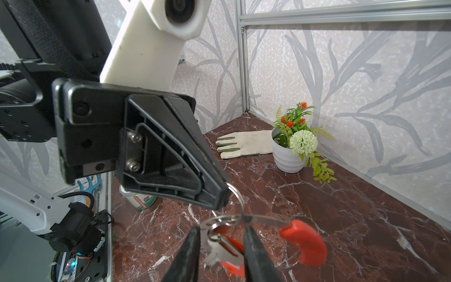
**gap between jaw tips and the potted plant?**
Roughly 380 millimetres

**How far forward of the tool tip is the white flower pot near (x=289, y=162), along the tool axis?**
Roughly 346 millimetres

**How far is the white flower pot displaced sideways from the gripper fingers?**
217 millimetres to the right

